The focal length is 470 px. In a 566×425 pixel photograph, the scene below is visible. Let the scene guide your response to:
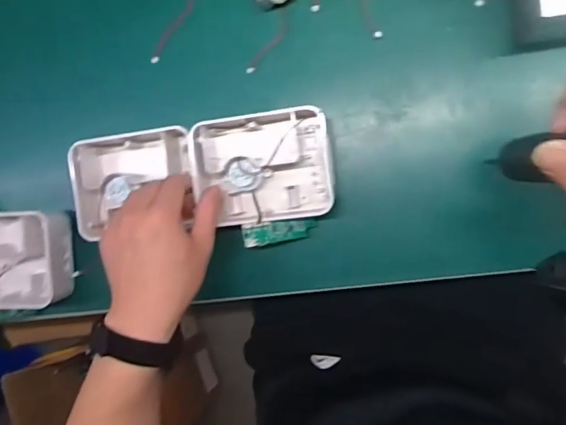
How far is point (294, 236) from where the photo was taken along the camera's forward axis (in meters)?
0.451

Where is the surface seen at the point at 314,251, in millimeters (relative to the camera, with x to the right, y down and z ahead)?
(34, 42, 504)

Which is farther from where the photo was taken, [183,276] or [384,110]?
[384,110]

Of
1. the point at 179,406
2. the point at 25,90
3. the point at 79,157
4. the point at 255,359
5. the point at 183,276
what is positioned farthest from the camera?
the point at 179,406

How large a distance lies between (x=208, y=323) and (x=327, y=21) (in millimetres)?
957

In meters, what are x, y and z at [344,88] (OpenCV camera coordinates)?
(0.061, -0.122, 0.459)

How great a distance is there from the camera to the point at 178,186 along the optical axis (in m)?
0.414

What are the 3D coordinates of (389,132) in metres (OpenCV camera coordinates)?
(0.104, -0.078, 0.453)

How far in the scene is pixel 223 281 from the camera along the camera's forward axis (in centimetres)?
47.7

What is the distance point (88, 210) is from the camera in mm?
467

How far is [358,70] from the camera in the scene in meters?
0.450

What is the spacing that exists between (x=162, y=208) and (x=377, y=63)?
9.51 inches

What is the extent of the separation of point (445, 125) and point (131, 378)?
35.8 cm

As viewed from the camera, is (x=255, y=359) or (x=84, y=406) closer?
(x=84, y=406)

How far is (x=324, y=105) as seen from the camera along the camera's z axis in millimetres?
468

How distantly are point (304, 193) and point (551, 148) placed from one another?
10.21 inches

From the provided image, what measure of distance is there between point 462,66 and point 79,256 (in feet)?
1.463

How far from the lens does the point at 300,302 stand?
0.592 m

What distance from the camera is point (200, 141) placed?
1.443 feet

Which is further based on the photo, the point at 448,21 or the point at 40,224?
the point at 40,224

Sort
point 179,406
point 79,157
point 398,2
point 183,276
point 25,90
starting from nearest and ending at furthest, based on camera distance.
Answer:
point 183,276 < point 398,2 < point 79,157 < point 25,90 < point 179,406

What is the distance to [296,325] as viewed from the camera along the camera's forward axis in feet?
1.936

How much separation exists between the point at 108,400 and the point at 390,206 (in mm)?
317
